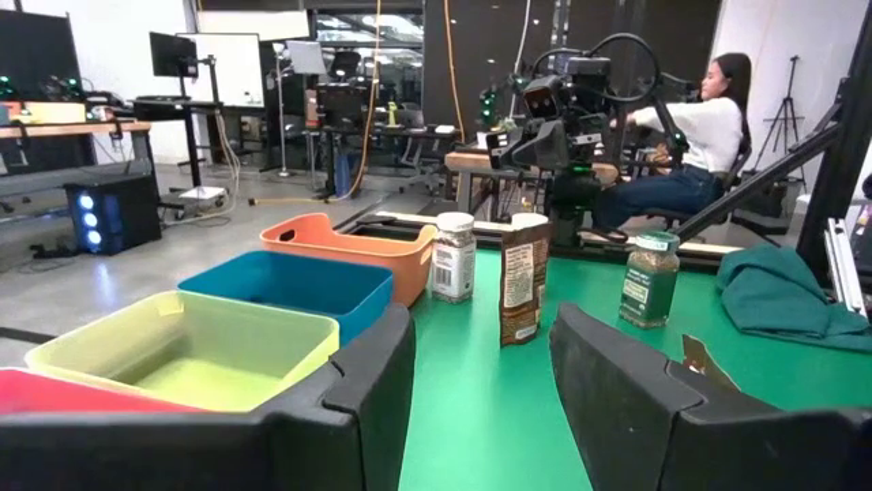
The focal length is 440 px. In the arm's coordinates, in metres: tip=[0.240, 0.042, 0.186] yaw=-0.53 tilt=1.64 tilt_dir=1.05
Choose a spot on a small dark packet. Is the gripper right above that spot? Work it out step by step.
Small dark packet: at (521, 285)
Going straight down, the gripper lands: below the picture
Gap right in the picture ≈ 0.074 m
Gap up in the picture ≈ 0.323 m
Picture right, in the arm's axes = (cos(yaw), sin(yaw)) = (cos(-0.53), sin(-0.53)) = (0.863, -0.506)
Picture up, in the arm's axes = (-sin(yaw), cos(yaw)) = (0.506, 0.863)
Move = gap right * picture right + gap up * picture up = 0.074 * (0.863, -0.506) + 0.323 * (0.506, 0.863) = (0.227, 0.241) m
Target = tip + move = (0.240, 0.042) + (0.227, 0.241) = (0.467, 0.283) m
Length of the move = sqrt(0.227^2 + 0.241^2) = 0.331 m
Lined up (within 0.02 m)? 0.331 >= 0.02, so no
